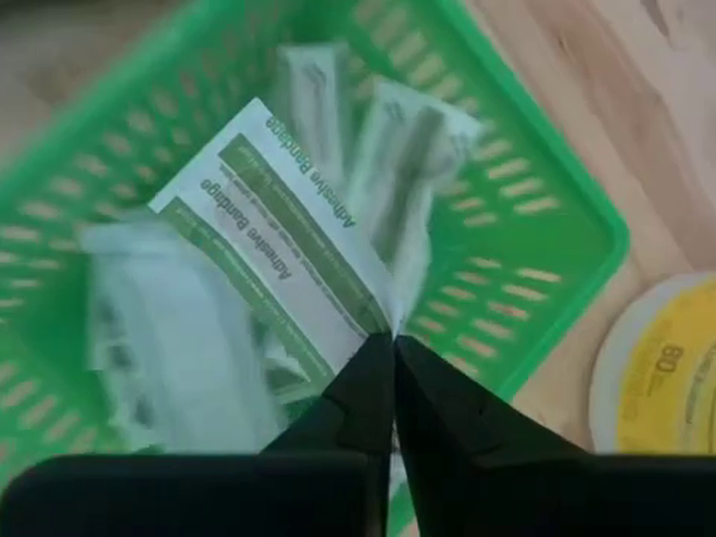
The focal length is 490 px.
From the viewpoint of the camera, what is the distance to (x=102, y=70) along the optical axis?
0.140 m

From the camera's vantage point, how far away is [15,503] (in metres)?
0.035

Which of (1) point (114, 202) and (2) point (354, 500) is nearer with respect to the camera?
(2) point (354, 500)

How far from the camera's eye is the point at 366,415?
0.068m

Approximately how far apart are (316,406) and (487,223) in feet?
0.357

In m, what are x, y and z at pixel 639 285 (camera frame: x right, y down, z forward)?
(0.115, 0.007, 0.198)

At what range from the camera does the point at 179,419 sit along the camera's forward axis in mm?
131

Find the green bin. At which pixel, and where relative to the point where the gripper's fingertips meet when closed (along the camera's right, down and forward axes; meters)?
(524,194), offset (0.040, -0.041, 0.033)

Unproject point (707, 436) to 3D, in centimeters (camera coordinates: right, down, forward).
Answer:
(11.1, 5.3, 15.3)

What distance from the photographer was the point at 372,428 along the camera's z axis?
0.064m

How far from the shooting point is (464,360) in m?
0.149

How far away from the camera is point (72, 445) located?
0.135 meters

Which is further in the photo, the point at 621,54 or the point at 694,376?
the point at 621,54

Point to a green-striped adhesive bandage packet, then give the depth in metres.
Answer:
[279,224], 0.124 metres

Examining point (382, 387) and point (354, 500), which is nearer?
point (354, 500)

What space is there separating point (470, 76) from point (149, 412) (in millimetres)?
124

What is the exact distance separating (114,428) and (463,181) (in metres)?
0.129

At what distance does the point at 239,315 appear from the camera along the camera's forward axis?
0.130m

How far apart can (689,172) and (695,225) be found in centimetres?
2.3
